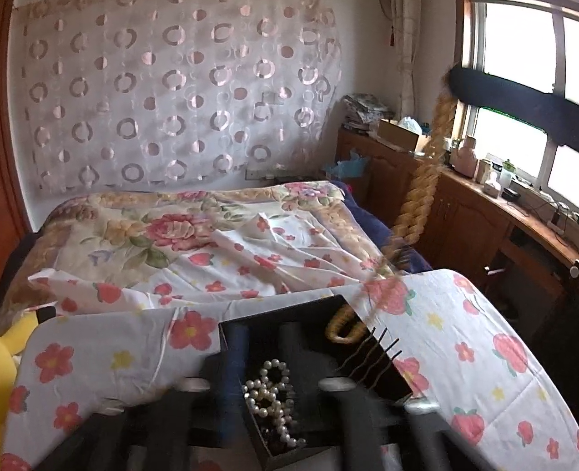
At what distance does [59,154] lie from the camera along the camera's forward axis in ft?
4.471

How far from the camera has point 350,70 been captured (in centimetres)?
190.5

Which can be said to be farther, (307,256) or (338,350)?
(307,256)

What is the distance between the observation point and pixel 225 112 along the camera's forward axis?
1.756 meters

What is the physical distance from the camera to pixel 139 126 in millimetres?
1550

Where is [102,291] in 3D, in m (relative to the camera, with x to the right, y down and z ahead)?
(-0.416, 0.118, 0.513)

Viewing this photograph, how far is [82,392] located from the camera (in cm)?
18.2

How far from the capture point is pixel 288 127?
1957 mm

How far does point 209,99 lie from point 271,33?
64.2 centimetres

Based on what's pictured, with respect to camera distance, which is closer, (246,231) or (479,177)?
(246,231)

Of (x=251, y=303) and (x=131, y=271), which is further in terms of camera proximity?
(x=131, y=271)

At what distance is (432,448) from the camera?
0.047 metres

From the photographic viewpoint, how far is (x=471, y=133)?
5.249 ft

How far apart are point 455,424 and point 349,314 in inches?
6.89

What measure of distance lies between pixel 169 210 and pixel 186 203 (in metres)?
0.089

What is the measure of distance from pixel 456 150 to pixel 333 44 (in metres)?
1.167

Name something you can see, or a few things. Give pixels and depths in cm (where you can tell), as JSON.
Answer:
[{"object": "black jewelry box", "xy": [305, 311], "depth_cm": 26.0}, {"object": "bed", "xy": [182, 243], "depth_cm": 88.7}, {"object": "wooden counter", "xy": [491, 215], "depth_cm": 109.4}, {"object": "white pearl strand", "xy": [271, 395]}, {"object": "dark hair comb", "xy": [369, 352], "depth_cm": 22.6}, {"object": "cloth", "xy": [468, 352], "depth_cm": 29.2}]

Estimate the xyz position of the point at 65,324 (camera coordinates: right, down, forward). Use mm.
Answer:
(-268, 101, 244)
